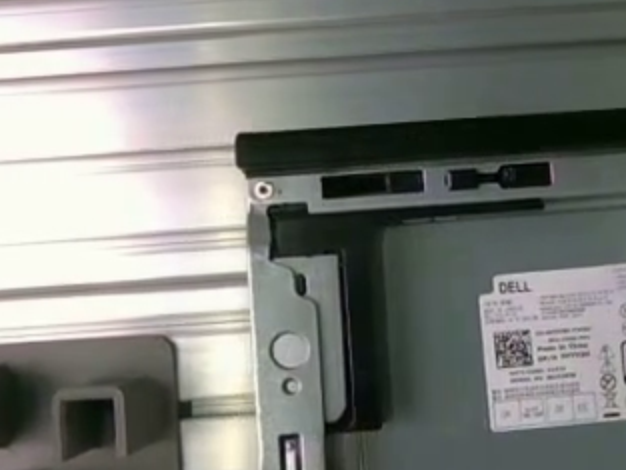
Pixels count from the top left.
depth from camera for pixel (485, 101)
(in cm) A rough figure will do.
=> 37 cm
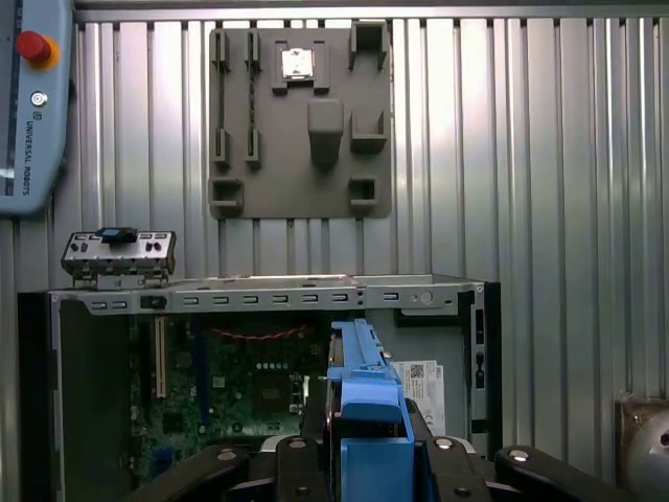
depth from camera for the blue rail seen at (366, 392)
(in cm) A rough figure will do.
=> 13 cm
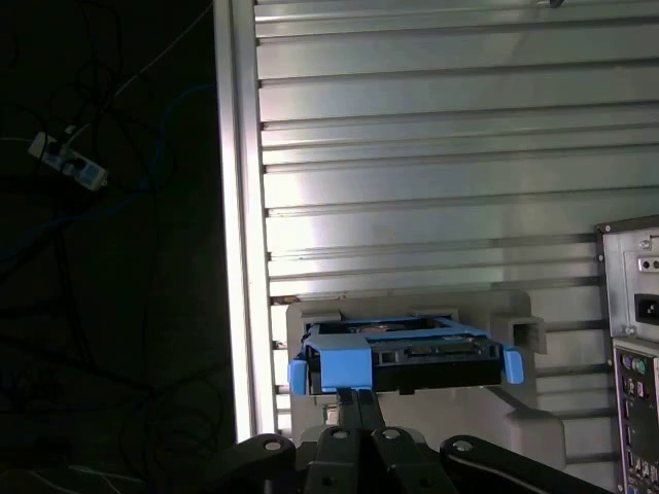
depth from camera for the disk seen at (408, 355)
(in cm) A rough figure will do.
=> 21 cm
